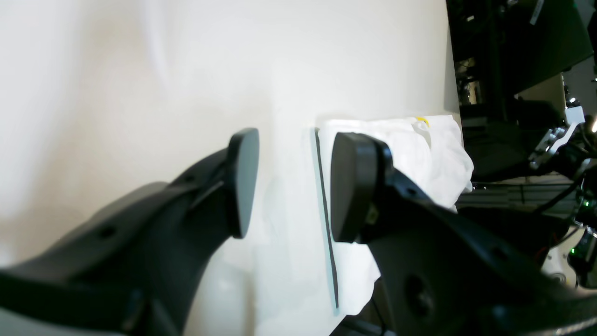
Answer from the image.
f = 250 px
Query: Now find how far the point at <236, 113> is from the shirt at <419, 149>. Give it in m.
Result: ~0.305m.
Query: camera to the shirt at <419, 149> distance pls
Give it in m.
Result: ~0.394m.
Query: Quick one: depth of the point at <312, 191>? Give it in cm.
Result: ~24.6cm.
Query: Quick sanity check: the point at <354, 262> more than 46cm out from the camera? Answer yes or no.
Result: No.
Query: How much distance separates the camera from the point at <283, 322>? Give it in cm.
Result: ~20.8cm.
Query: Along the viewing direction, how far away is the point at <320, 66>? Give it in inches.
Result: ~10.9in.
